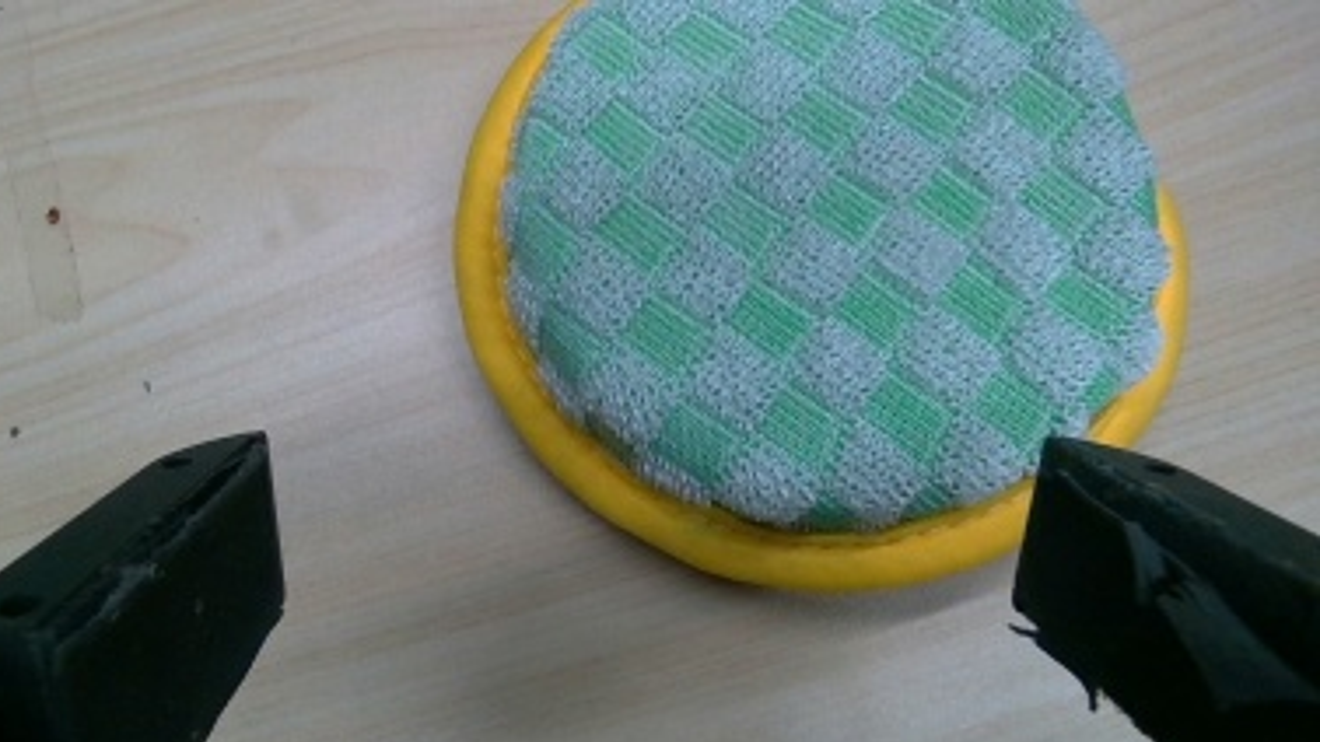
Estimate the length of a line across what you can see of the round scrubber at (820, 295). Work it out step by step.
Actual size ~ 11.9 cm
Endpoints: (463, 295), (1185, 295)
Size in pixels = 1185 - 463 = 722 px
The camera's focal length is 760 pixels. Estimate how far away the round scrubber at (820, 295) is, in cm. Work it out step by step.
Depth = focal length * actual size / size in pixels = 760 * 11.9 / 722 = 12.5 cm
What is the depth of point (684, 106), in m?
0.12
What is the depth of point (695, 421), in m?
0.11
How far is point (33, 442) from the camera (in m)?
0.15
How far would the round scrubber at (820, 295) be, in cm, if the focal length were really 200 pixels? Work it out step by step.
Depth = focal length * actual size / size in pixels = 200 * 11.9 / 722 = 3.3 cm
